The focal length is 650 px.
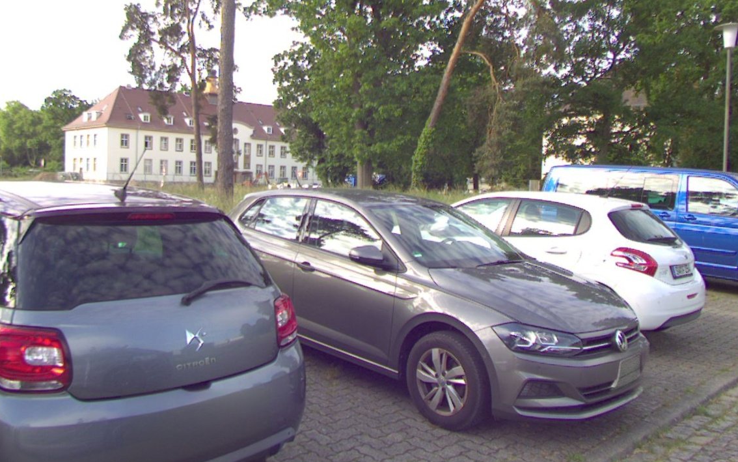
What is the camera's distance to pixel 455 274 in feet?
14.6

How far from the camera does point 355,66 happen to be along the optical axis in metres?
40.9

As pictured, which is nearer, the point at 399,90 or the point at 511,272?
the point at 511,272

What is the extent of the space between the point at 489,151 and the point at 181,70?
27.5m

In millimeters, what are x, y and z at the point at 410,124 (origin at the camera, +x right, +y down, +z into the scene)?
(2617, -6617, 42177)

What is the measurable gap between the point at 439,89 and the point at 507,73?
14.9 ft

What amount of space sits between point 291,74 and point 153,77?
20.1 m

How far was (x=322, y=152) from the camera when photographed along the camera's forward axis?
69.0 meters

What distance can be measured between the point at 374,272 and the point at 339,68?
129 feet

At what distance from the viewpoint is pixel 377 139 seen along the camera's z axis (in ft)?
143

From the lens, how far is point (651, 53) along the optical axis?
48.2 metres

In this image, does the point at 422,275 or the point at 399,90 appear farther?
the point at 399,90

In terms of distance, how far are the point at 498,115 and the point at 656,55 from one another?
54.4ft

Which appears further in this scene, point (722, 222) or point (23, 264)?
point (722, 222)

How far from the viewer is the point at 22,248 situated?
2479 mm

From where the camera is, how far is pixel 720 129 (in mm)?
48174

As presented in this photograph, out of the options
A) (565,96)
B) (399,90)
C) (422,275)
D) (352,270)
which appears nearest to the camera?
(422,275)

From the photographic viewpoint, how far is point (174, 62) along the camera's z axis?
51.3 metres

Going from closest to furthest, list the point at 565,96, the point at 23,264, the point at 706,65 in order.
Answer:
the point at 23,264, the point at 565,96, the point at 706,65

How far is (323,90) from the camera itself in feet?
142

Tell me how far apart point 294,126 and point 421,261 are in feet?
232

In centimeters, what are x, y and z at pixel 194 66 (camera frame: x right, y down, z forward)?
(-1399, -1268, 5022)

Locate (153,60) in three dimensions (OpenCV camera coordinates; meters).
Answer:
(-17.56, -13.33, 50.57)
